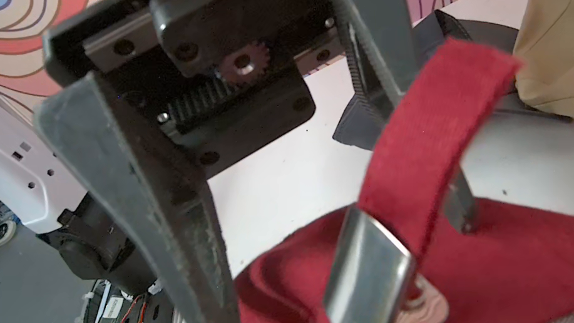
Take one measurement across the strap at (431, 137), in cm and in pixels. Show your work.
Physical span ~ 3.7 cm
Edge pixels: (386, 227), (479, 44)
Apparent span = sqrt((479 - 386)**2 + (227 - 44)**2) = 205 px
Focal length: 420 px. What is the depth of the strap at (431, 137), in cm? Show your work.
Distance = focal length * physical span / apparent span = 420 * 3.7 / 205 = 7.6 cm
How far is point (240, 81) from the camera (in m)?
0.159
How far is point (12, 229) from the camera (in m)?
0.718
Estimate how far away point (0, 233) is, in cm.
71.2
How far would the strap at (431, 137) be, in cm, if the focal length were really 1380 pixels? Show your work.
Distance = focal length * physical span / apparent span = 1380 * 3.7 / 205 = 24.9 cm
